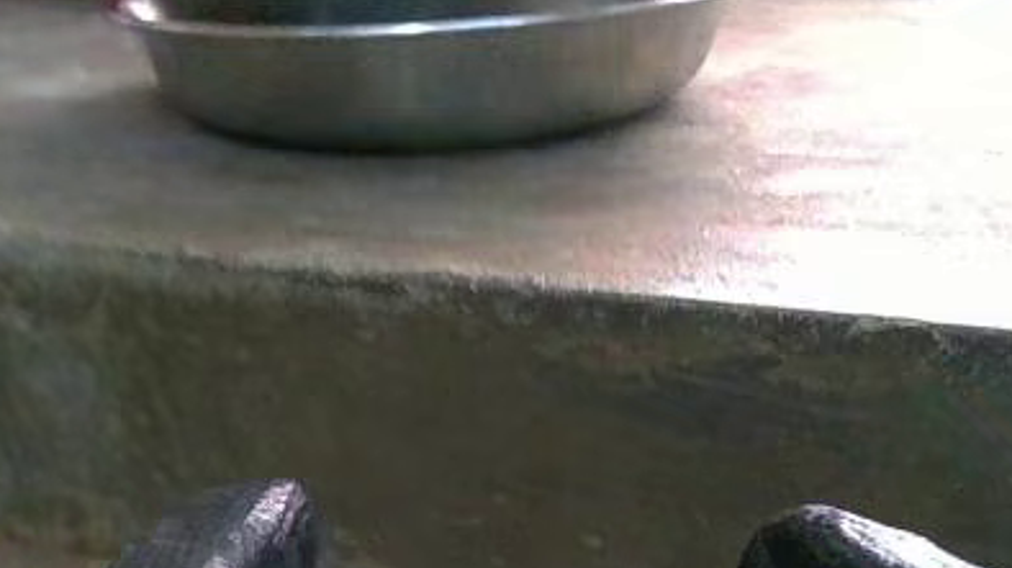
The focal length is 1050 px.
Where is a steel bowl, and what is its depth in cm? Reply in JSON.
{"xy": [538, 75], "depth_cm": 22.2}
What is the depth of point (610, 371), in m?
0.173
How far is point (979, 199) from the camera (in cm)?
20.2
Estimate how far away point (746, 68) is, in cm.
31.0
